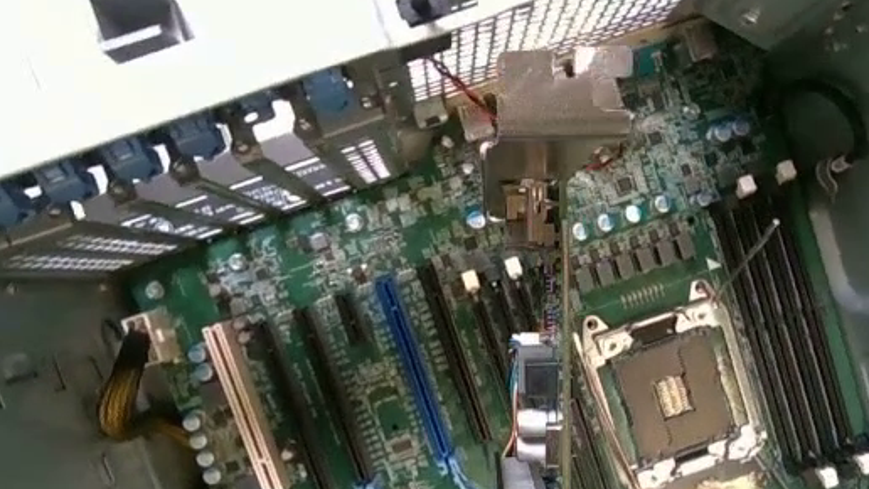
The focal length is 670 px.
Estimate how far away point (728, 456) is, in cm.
32.3
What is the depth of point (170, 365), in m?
0.313
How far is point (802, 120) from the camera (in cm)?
29.9
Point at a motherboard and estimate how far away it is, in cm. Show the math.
Pixel: (337, 339)
Opposite edges: (207, 488), (827, 303)
Span in pixels = √((827 − 207)² + (488 − 303)²) = 647 px
Physical span ≈ 31.4 cm
Distance from the camera = focal length × physical span / span in pixels = 670 × 31.4 / 647 = 32.5 cm
